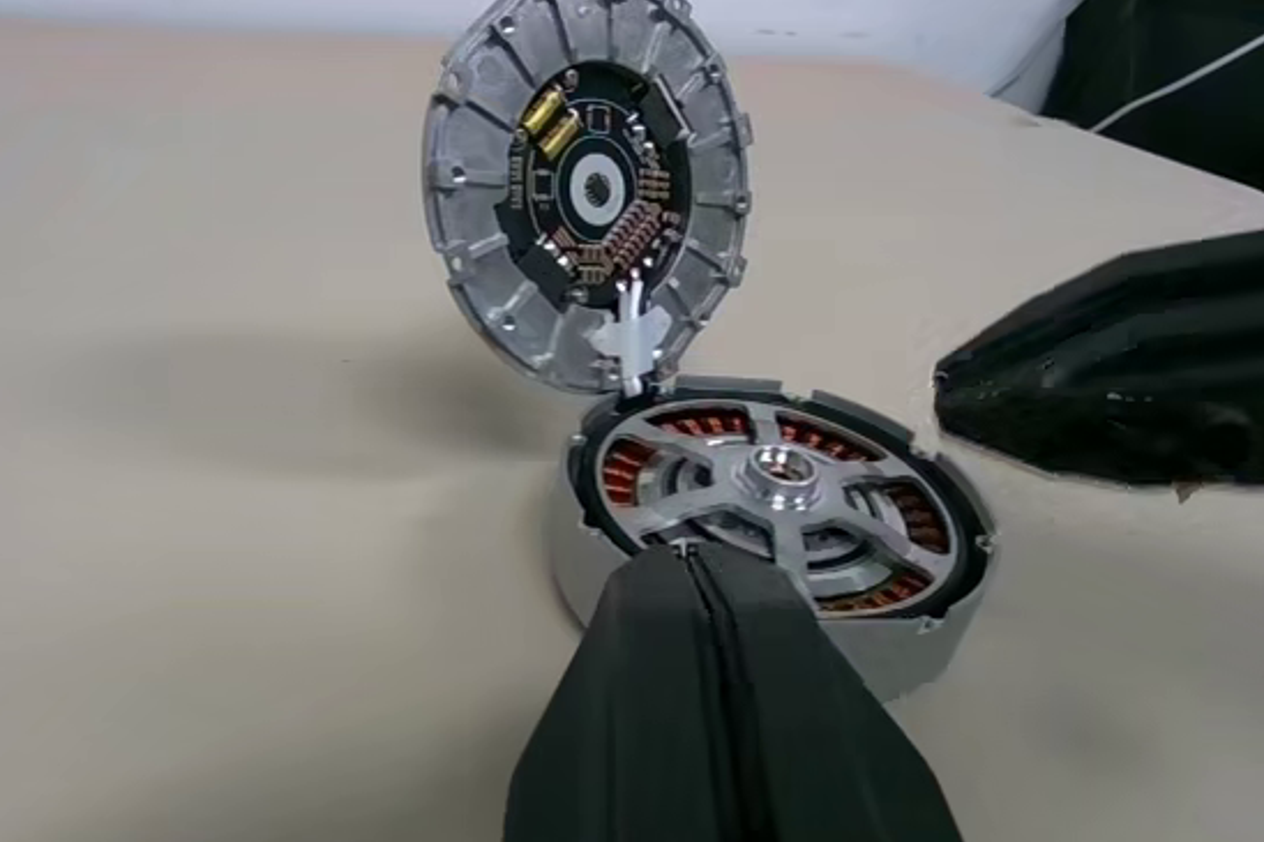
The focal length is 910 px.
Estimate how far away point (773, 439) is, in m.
0.20
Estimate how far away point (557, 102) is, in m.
0.19
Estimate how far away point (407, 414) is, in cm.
23.9
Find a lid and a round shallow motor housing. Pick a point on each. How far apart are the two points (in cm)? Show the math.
Lid: pixel (589, 130), depth ≈ 19.5 cm
Round shallow motor housing: pixel (813, 485), depth ≈ 18.5 cm
Difference across the image ≈ 9.0 cm
Depth difference = 19.5 − 18.5 = 1.0 cm
Total distance = √(difference across the image² + depth difference²) = √(9.0² + 1.0²) = 9.1 cm
